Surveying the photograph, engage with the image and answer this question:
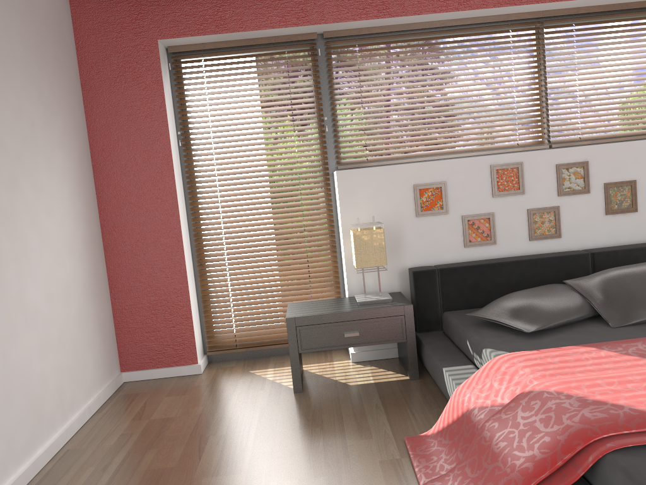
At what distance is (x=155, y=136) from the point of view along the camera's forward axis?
11.4 feet

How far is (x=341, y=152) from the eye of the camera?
3681mm

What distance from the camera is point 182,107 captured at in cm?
363

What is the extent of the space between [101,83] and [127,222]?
0.86 metres

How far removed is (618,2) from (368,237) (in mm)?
2290

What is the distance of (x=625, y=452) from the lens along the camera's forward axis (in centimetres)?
152

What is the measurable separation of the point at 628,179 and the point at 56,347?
3.42 metres

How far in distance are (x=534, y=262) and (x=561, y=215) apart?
41 centimetres

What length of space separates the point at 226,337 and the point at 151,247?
0.79 meters

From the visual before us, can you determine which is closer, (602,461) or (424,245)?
(602,461)

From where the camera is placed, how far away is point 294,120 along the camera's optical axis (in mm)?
3721

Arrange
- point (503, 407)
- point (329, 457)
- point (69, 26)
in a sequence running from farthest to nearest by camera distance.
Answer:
point (69, 26) → point (329, 457) → point (503, 407)

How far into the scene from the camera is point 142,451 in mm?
2543

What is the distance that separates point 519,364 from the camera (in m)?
2.21

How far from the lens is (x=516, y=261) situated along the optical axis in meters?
3.32

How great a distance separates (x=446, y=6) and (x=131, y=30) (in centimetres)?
194

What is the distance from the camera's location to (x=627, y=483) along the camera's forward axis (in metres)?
1.41

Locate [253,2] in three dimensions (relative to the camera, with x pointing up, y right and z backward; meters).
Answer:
(1.46, -0.42, -3.41)

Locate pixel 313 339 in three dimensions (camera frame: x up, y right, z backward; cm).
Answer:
(-53, -5, -307)

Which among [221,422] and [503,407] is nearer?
[503,407]

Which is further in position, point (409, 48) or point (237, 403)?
point (409, 48)

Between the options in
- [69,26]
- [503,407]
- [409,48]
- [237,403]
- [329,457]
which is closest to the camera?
[503,407]

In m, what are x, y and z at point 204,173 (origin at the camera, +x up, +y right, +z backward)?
(0.46, -0.79, -3.74)
